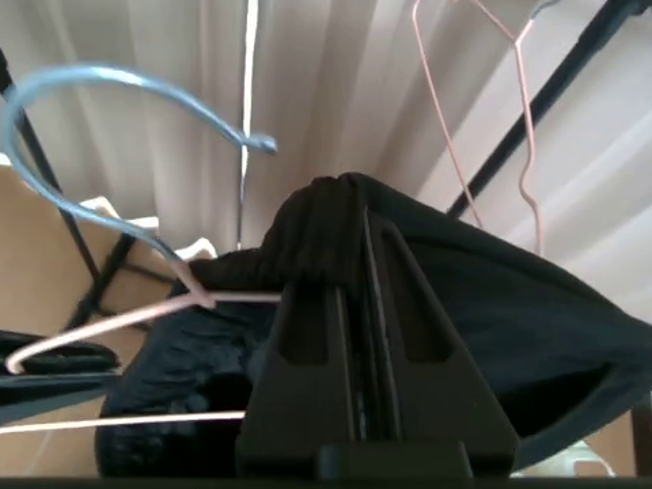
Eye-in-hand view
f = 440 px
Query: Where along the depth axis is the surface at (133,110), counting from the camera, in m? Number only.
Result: 1.022
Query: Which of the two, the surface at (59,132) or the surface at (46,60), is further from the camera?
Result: surface at (59,132)
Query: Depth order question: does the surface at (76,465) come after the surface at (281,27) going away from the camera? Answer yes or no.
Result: yes
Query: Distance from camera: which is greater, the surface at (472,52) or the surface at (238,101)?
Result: surface at (238,101)
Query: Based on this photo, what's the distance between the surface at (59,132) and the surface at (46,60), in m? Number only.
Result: 0.251
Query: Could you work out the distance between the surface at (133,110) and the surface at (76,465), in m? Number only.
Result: 0.929
